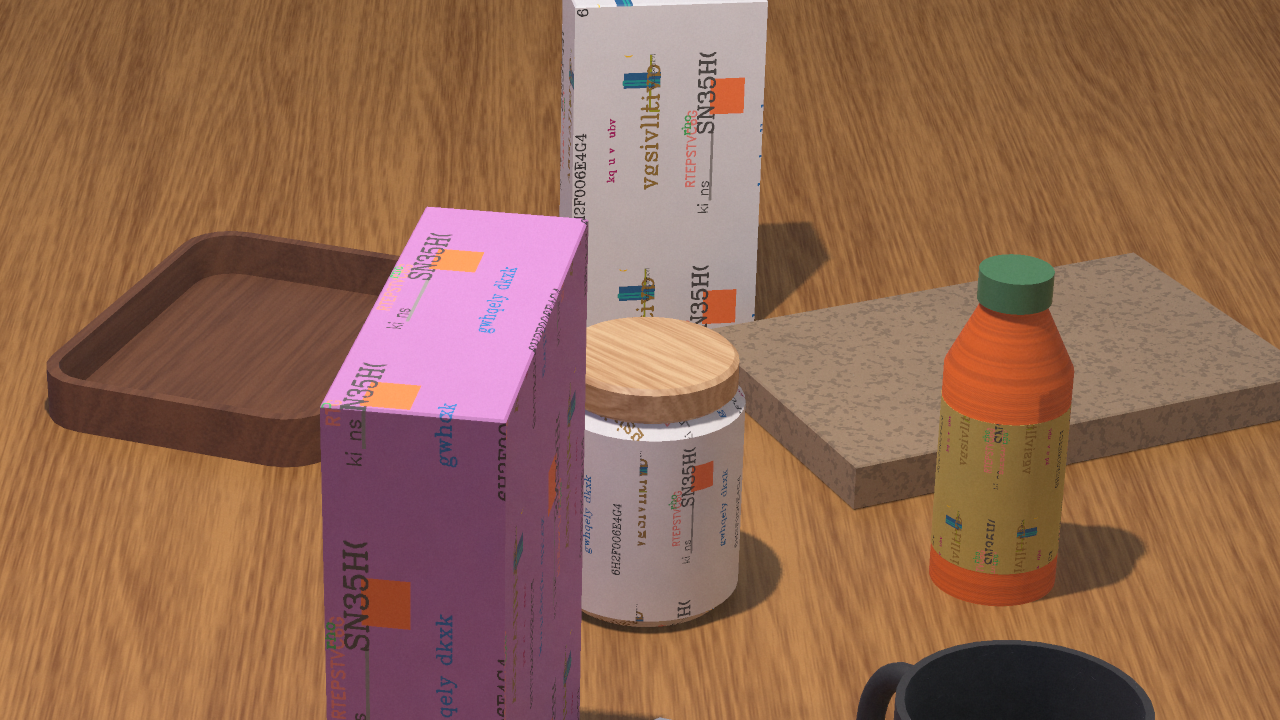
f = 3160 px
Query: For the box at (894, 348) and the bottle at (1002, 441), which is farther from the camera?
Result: The box sits farther back.
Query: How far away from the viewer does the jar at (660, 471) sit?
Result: Close to 1.23 meters.
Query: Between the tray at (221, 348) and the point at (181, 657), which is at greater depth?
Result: The tray at (221, 348) sits farther back.
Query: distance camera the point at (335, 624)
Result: It's 1.00 meters away.
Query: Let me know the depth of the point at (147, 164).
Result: Around 1.70 meters.
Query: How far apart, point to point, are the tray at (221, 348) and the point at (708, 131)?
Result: My estimate is 0.25 meters.
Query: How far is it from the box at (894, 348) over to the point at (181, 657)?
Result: About 0.39 meters.
